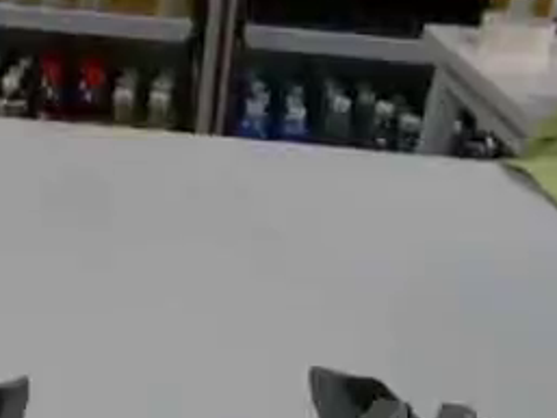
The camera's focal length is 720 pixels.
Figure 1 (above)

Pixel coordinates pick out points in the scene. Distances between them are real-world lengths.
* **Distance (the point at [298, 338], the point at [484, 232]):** 0.21m
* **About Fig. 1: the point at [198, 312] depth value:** 0.39m
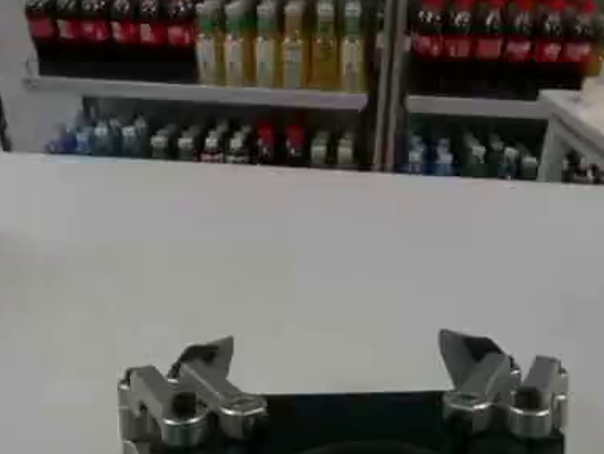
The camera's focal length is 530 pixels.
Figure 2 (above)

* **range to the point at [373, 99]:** 1.26m
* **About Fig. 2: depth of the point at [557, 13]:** 1.21m
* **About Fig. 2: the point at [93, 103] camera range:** 1.67m
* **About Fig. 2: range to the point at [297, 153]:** 1.38m
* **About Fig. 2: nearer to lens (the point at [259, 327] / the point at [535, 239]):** the point at [259, 327]
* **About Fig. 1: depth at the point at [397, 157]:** 0.65m
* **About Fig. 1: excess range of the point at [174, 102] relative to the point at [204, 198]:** 0.90m
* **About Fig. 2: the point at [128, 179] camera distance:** 0.58m
